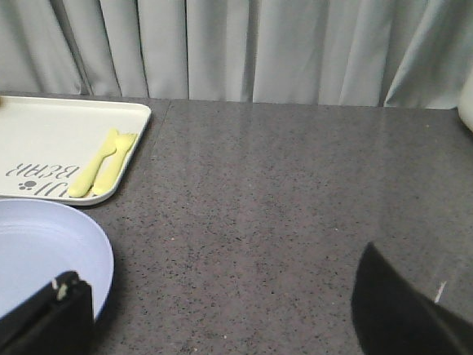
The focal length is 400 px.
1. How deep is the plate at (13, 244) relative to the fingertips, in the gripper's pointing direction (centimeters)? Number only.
24.7
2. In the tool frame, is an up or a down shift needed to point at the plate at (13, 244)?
down
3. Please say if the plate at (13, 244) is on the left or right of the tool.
left
